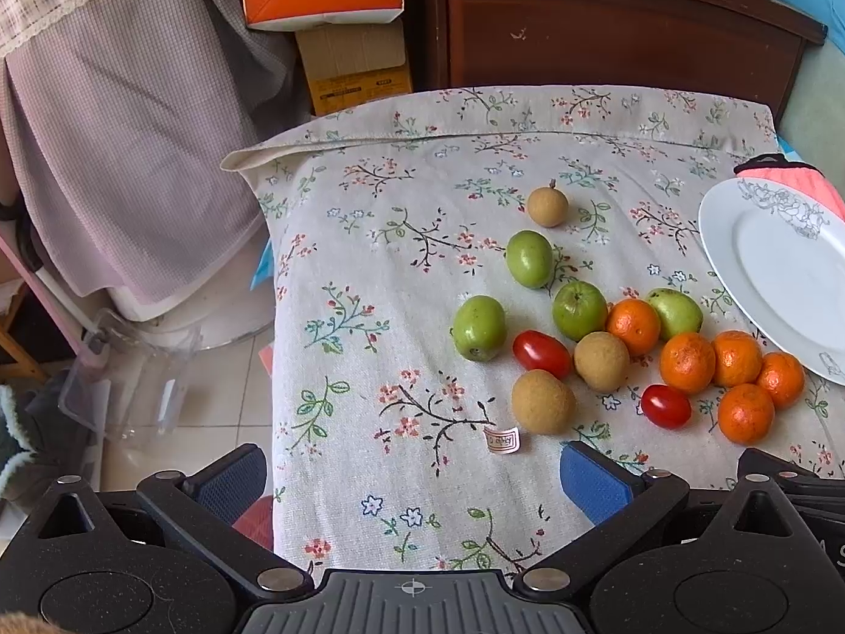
how far away is the bare white plate @ (784, 256) from the camera in this shot
I need it in mm. Leave out the unit.
Answer:
254
For a 50 millimetres opening, is the green fruit @ (480, 319) narrow enough? Reply YES or NO.
Answer:
YES
Taking depth into account, what's the distance between the green fruit @ (480, 319) and the bare white plate @ (784, 256) in mm? Leave out the unit.
Answer:
255
